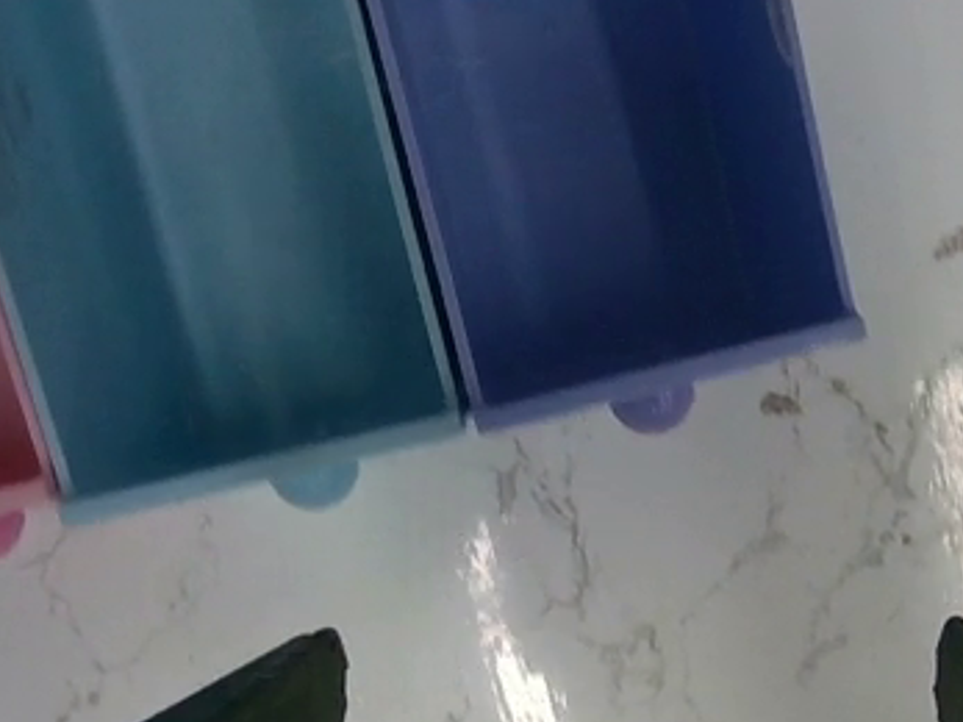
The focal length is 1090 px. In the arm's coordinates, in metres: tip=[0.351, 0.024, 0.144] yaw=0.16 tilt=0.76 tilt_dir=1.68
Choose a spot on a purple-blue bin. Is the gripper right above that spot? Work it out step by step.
Purple-blue bin: pixel (581, 12)
Spot straight below the gripper: (617, 527)
Error right in the image ≈ -0.007 m
Error up in the image ≈ 0.125 m
Image right, in the arm's axes = (cos(yaw), sin(yaw)) = (cos(0.16), sin(0.16)) = (0.987, 0.159)
Image up, in the arm's axes = (-sin(yaw), cos(yaw)) = (-0.159, 0.987)
Move = error right · image right + error up · image up = -0.007 · (0.987, 0.159) + 0.125 · (-0.159, 0.987) = (-0.027, 0.122) m
Goal = tip + move = (0.351, 0.024) + (-0.027, 0.122) = (0.324, 0.146) m
Length of the move = √((-0.027)² + 0.122²) = 0.125 m
Lined up (within 0.02 m)? 0.125 ≥ 0.02, so no
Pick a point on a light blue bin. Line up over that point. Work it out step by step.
Light blue bin: pixel (154, 68)
Spot straight below the gripper: (617, 527)
Error right in the image ≈ -0.108 m
Error up in the image ≈ 0.111 m
Image right, in the arm's axes = (cos(yaw), sin(yaw)) = (cos(0.16), sin(0.16)) = (0.987, 0.159)
Image up, in the arm's axes = (-sin(yaw), cos(yaw)) = (-0.159, 0.987)
Move = error right · image right + error up · image up = -0.108 · (0.987, 0.159) + 0.111 · (-0.159, 0.987) = (-0.124, 0.092) m
Goal = tip + move = (0.351, 0.024) + (-0.124, 0.092) = (0.227, 0.116) m
Length of the move = √((-0.124)² + 0.092²) = 0.154 m
Lined up before moving (within 0.02 m)? 0.154 ≥ 0.02, so no
